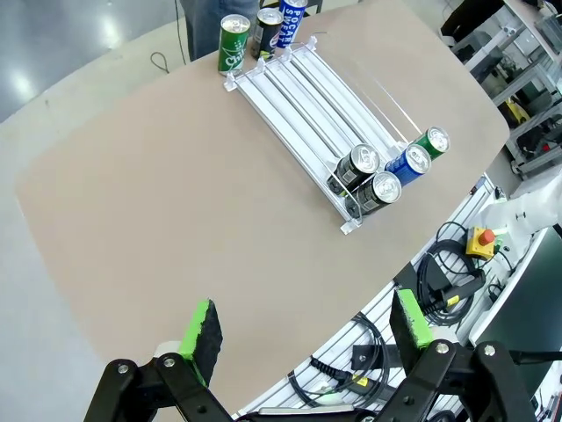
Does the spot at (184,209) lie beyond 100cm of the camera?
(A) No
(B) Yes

(A)

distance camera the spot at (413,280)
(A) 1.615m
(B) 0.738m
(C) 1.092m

(B)

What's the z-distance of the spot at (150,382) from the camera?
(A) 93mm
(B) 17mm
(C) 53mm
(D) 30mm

(A)

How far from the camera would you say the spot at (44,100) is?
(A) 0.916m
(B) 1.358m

(B)

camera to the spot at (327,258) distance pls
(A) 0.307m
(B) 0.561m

(B)

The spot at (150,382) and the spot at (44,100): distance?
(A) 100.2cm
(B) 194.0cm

(B)

